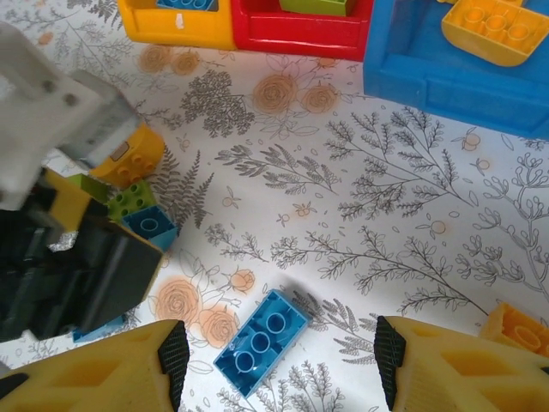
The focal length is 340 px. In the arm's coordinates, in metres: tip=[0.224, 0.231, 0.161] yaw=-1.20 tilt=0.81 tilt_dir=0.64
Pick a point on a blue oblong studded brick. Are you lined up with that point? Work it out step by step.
Blue oblong studded brick: pixel (262, 339)
Spot straight below the gripper: (339, 325)
Offset right in the image ≈ -0.050 m
Offset up in the image ≈ -0.007 m
Image right, in the arm's axes = (cos(yaw), sin(yaw)) = (cos(-1.20), sin(-1.20)) = (0.362, -0.932)
Image up, in the arm's axes = (-sin(yaw), cos(yaw)) = (0.932, 0.362)
Move = offset right × image right + offset up × image up = -0.050 × (0.362, -0.932) + (-0.007) × (0.932, 0.362) = (-0.025, 0.044) m
New position = tip + move = (0.224, 0.231) + (-0.025, 0.044) = (0.199, 0.275) m
Distance to move = √((-0.025)² + 0.044²) = 0.051 m
Lined up (within 0.02 m)? 0.051 ≥ 0.02, so no
